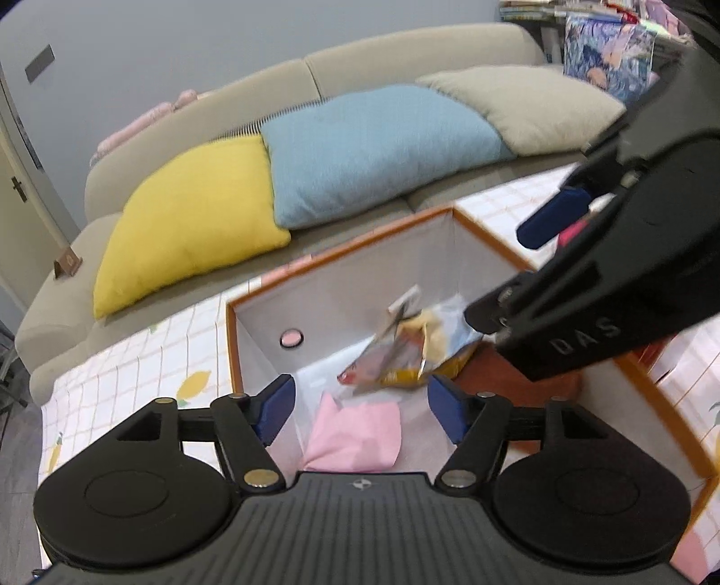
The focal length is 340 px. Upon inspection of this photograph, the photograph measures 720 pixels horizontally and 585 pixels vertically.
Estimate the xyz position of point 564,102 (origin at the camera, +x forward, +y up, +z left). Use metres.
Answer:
(0.484, 0.387, -0.397)

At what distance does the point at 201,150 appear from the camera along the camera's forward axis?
643mm

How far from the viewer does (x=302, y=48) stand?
3.138 ft

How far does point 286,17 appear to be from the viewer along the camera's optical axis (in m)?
0.86

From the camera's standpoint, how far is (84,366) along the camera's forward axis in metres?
0.43

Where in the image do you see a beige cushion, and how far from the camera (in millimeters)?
(531, 108), 486 millimeters

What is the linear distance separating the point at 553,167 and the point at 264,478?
64.9 centimetres

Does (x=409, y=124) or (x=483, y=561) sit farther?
(x=409, y=124)

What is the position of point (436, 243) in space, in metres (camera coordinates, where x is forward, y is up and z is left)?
(0.294, 0.051, -0.066)

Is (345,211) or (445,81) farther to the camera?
(445,81)

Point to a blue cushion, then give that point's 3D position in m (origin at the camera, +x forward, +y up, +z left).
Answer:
(373,148), at (0.483, 0.234, -0.017)

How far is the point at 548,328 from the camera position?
70 millimetres

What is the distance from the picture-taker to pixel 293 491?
55 millimetres

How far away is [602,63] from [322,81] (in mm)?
856

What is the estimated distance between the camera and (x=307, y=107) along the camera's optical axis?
661 millimetres

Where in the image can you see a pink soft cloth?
(355, 434)

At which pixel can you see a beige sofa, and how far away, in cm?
[405, 58], 92.7 cm

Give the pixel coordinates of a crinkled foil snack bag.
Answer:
(405, 355)

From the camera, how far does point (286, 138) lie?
56.9 cm

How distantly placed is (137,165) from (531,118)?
1.16 metres

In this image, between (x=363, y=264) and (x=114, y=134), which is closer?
(x=363, y=264)

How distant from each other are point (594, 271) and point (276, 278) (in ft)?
0.77

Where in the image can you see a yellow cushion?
(193, 225)
